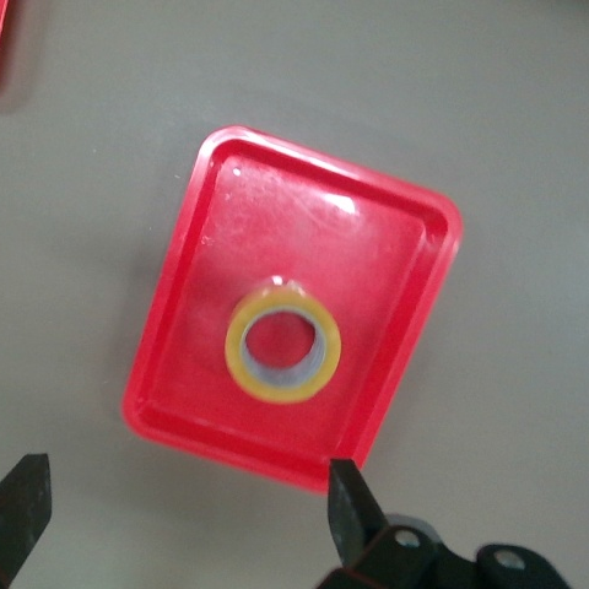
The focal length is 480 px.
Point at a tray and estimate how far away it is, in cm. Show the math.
Location: (320, 233)
Opposite edges: (239, 467), (341, 161)
Size in the image = √((341 - 239)² + (467 - 161)²) = 323 px
True size ≈ 33.1 cm
Depth = focal length × true size / size in the image = 480 × 33.1 / 323 = 49.2 cm
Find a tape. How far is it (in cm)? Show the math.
Location: (236, 346)
Opposite edges: (282, 285), (282, 403)
Size in the image = 403 - 285 = 118 px
True size ≈ 11.9 cm
Depth = focal length × true size / size in the image = 480 × 11.9 / 118 = 48.4 cm
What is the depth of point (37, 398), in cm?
53.2
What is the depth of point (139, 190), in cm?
48.1
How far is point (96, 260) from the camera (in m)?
0.498
